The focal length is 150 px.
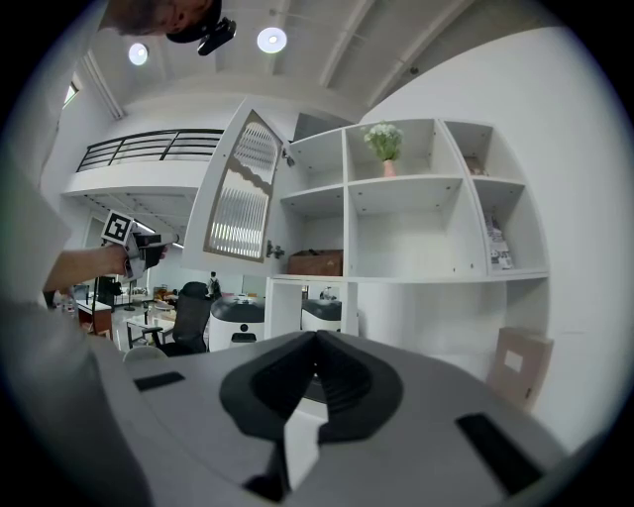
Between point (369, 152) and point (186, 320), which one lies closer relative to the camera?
point (369, 152)

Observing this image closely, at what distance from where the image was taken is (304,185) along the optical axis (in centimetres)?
75.5

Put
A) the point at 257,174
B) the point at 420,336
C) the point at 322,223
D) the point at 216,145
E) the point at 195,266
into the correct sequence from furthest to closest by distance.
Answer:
1. the point at 216,145
2. the point at 420,336
3. the point at 322,223
4. the point at 257,174
5. the point at 195,266

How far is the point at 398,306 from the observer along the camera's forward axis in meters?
1.029

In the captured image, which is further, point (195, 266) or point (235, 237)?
point (235, 237)

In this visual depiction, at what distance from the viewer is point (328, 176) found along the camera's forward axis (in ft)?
2.502

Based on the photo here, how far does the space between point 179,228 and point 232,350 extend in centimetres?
567.8

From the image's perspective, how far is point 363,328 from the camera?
1.375 meters

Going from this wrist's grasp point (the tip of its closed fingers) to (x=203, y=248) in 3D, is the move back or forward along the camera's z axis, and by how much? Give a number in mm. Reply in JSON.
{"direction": "forward", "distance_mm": 205}

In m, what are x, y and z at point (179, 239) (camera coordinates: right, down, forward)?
(-5.096, -0.585, 4.344)

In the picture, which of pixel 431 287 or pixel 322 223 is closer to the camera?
pixel 322 223

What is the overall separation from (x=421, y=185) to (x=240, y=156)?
0.595 m

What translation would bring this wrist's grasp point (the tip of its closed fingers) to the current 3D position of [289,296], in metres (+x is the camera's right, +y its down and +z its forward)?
(-0.110, 0.121, 0.499)

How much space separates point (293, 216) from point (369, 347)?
2.102ft

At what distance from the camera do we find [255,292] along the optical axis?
235.77 inches

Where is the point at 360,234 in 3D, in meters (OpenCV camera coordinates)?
(0.193, -0.095, 0.662)

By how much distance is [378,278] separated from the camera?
39.3 cm

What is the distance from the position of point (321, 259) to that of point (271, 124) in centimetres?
61.5

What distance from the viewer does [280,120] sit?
2.471 m

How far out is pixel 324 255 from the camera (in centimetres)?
50.5

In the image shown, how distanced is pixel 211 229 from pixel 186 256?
0.307 feet

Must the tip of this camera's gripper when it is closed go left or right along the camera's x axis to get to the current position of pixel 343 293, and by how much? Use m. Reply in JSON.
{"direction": "right", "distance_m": 0.080}

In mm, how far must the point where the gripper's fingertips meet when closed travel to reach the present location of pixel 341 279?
319

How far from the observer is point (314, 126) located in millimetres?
3007

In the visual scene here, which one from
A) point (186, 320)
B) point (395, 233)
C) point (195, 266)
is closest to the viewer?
point (195, 266)

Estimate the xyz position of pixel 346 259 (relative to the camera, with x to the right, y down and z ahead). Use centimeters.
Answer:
(8.1, 1.4, 42.1)

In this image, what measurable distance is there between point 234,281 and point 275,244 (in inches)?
245.49
